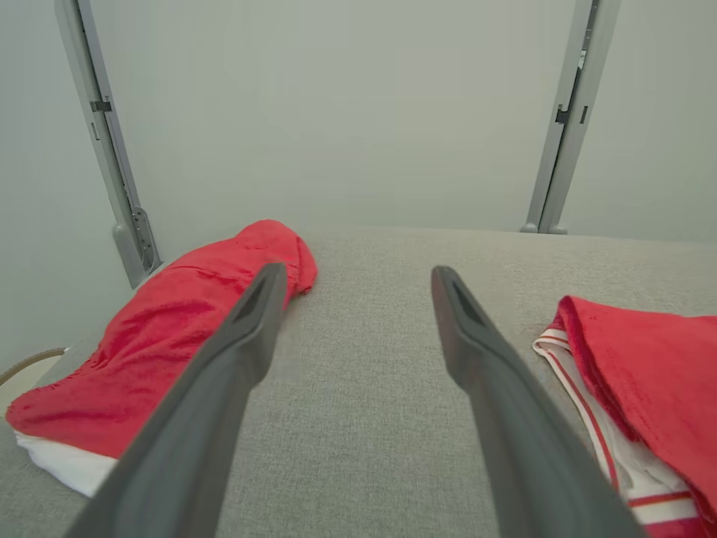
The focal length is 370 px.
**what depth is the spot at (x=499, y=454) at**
That's 2.6 in.

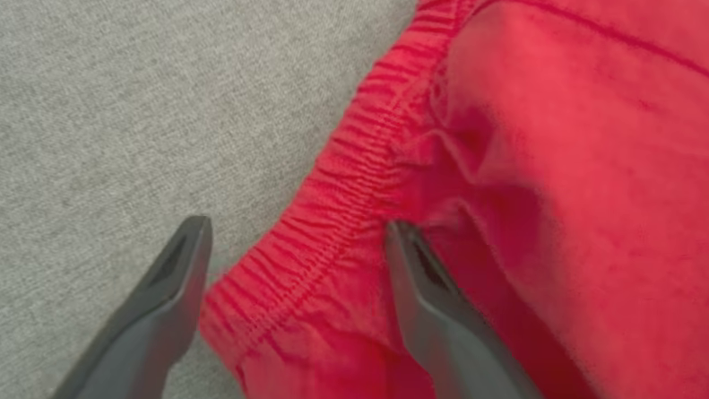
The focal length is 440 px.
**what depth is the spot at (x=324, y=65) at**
That's 5.8 in.

